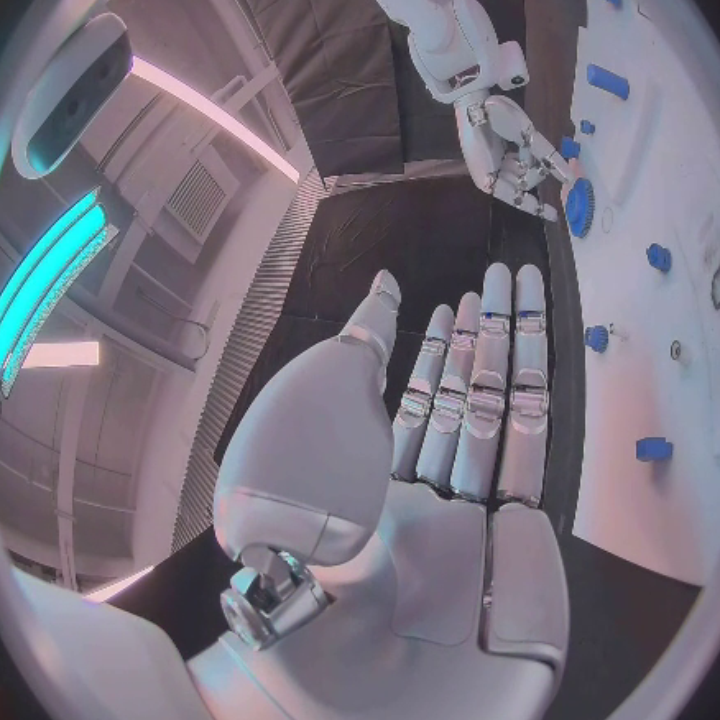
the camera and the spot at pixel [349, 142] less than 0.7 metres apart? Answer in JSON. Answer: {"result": false}
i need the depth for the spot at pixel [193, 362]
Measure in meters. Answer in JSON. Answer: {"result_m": 1.57}
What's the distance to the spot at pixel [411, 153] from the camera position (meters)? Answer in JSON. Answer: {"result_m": 1.04}
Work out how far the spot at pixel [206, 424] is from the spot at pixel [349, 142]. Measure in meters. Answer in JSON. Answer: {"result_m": 1.67}
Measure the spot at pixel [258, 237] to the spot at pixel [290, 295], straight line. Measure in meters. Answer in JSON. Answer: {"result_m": 0.86}
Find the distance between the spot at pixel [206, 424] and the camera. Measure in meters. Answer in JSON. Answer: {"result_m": 1.27}
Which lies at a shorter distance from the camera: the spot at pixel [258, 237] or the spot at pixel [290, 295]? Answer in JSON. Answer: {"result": "spot at pixel [290, 295]"}
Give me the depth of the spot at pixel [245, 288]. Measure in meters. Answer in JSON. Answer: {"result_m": 1.51}
